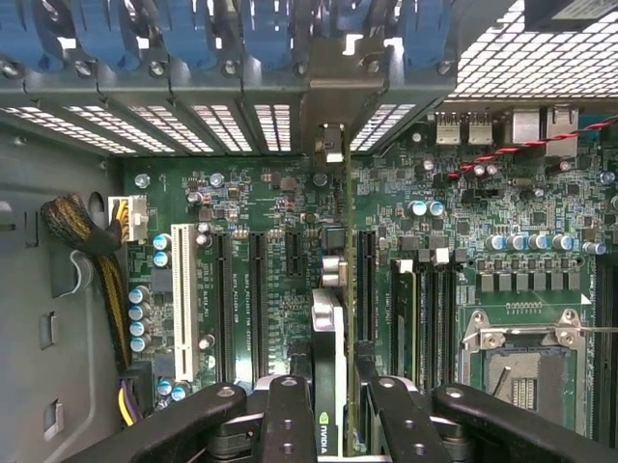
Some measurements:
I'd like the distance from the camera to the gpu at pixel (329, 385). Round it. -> 13 centimeters
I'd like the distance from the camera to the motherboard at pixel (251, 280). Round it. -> 22 centimeters
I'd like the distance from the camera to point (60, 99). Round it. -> 11 centimeters
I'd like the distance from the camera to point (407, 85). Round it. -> 11 centimeters
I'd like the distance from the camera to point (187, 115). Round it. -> 13 centimeters
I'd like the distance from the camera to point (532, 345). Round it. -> 22 centimeters
